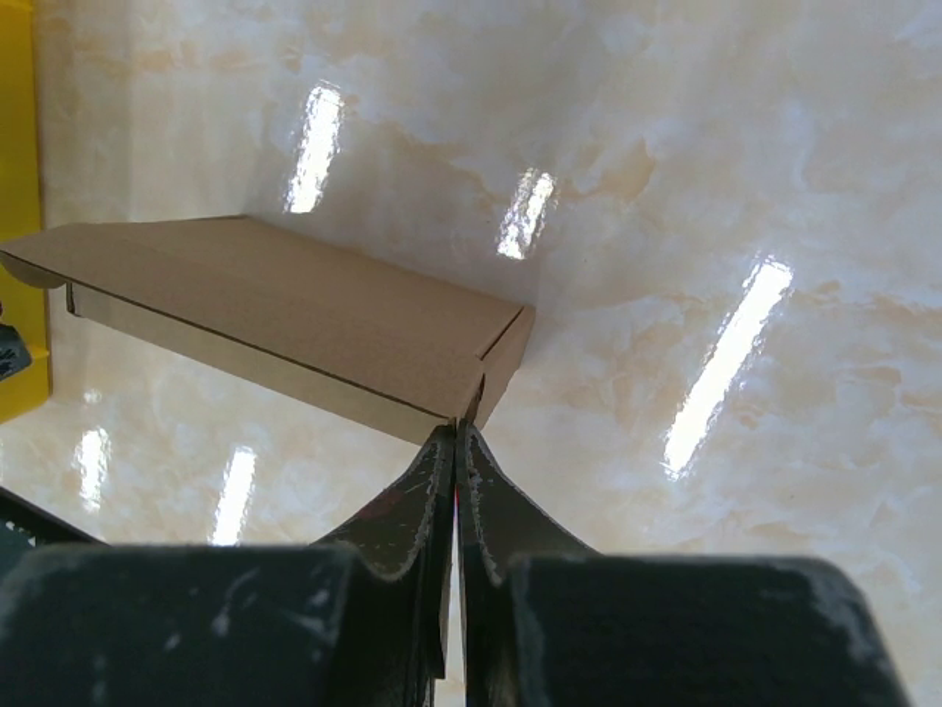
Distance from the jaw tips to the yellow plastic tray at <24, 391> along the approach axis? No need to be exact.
About 9 centimeters.
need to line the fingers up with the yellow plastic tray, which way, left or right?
Left.
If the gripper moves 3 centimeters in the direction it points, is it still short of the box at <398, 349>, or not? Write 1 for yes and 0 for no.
0
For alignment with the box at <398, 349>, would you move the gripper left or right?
Left.
